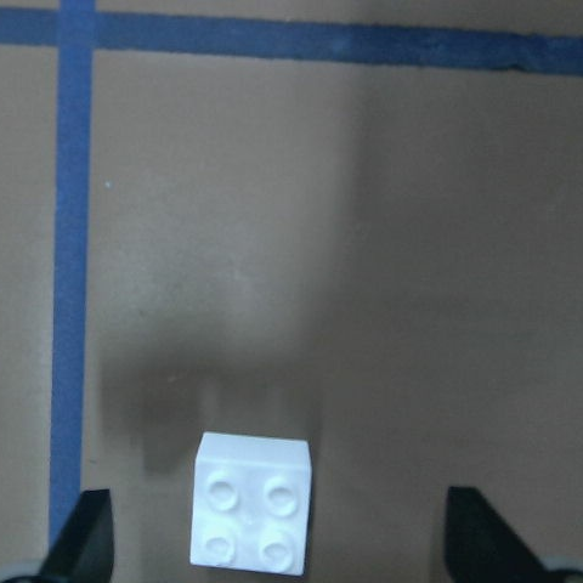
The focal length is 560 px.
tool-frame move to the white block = 0.008 m to the left; 0.006 m up; 0.004 m back
